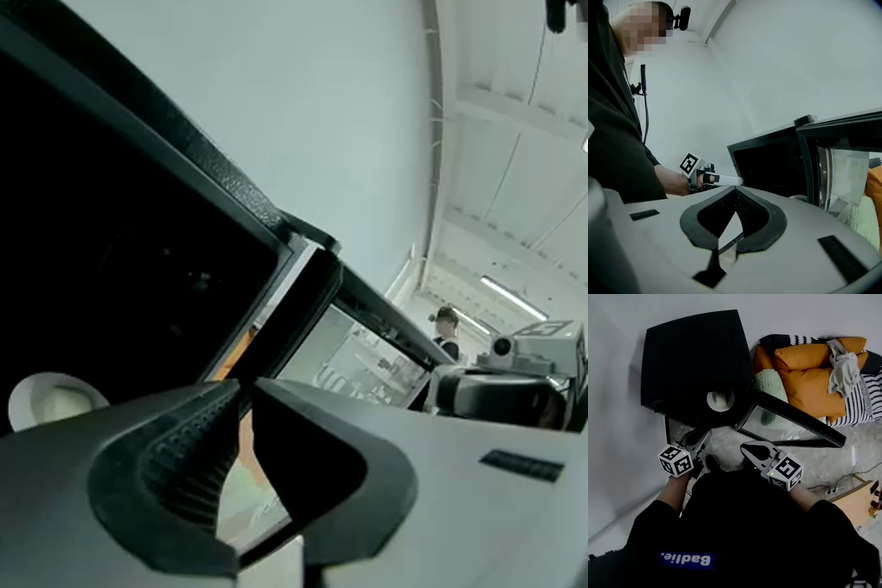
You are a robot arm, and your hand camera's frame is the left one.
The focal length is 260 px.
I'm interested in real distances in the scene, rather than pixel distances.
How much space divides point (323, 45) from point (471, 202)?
2589 mm

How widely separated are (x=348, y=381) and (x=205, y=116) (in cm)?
69.9

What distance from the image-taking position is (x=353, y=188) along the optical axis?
132.2 cm

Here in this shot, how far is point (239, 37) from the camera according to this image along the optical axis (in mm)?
471

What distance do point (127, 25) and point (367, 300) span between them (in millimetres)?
700

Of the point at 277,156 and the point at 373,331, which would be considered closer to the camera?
the point at 373,331

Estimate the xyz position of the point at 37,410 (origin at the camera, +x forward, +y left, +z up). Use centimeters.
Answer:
(20.8, 29.2, -15.5)

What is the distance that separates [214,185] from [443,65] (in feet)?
6.674

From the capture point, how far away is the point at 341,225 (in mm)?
1437

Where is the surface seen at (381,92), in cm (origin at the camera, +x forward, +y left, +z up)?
(104.9, -47.9, 97.8)

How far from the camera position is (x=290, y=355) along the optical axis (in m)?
0.271

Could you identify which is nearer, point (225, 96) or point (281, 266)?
point (281, 266)

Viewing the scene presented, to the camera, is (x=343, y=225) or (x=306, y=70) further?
(x=343, y=225)

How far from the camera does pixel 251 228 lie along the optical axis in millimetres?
213

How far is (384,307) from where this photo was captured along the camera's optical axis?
32.0cm

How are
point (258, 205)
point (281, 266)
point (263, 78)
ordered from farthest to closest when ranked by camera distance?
point (263, 78) > point (281, 266) > point (258, 205)

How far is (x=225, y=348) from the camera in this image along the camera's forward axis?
0.944 feet

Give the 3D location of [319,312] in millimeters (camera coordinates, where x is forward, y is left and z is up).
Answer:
(264, -26, -19)

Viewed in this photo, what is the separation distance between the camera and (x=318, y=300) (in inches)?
10.07

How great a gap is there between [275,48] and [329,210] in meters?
0.798

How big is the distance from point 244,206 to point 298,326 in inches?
5.03

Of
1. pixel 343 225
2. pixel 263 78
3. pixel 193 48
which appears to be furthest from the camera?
pixel 343 225

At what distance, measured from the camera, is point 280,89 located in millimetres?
666
